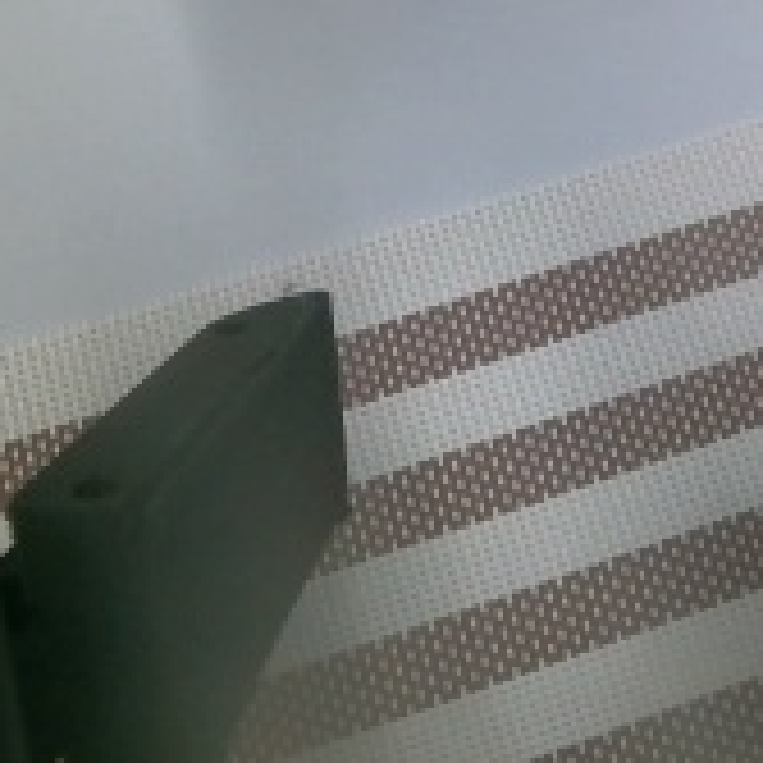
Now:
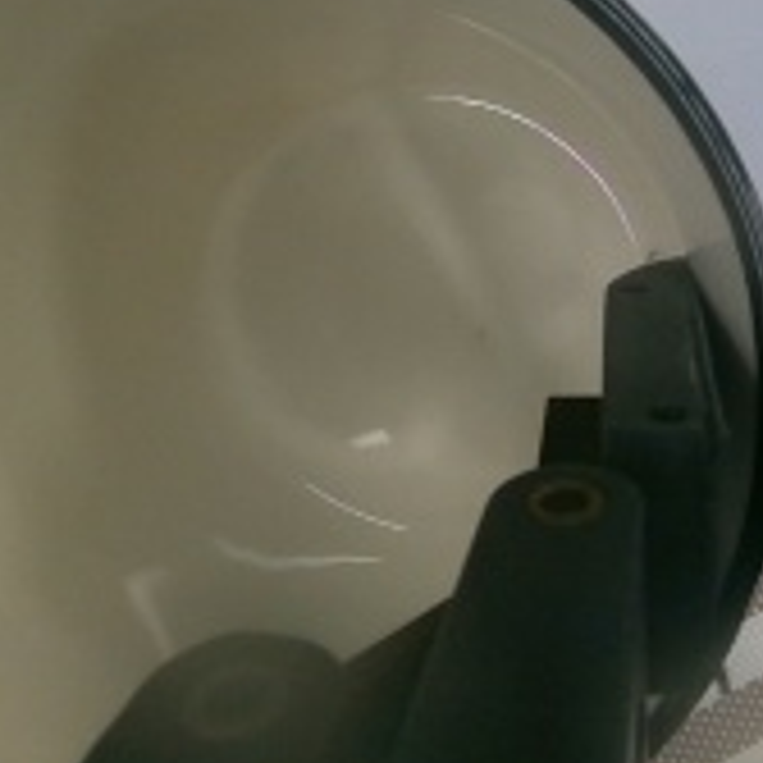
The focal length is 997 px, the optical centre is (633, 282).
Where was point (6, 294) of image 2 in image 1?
out of view
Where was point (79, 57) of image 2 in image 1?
out of view
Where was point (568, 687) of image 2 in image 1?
on the gripper
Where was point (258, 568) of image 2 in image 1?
out of view
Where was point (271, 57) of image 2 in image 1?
out of view
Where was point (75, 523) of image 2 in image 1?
out of view
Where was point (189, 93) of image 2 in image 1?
out of view
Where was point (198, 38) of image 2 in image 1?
out of view
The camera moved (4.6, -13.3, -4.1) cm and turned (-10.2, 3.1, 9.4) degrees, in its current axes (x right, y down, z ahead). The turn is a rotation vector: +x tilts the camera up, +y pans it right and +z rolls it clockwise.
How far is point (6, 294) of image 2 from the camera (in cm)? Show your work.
Same point in image 1: out of view, so can't triangulate
Estimated depth ≈ 9.0 cm
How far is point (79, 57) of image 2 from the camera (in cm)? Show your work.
Same point in image 1: out of view, so can't triangulate
Estimated depth ≈ 8.4 cm
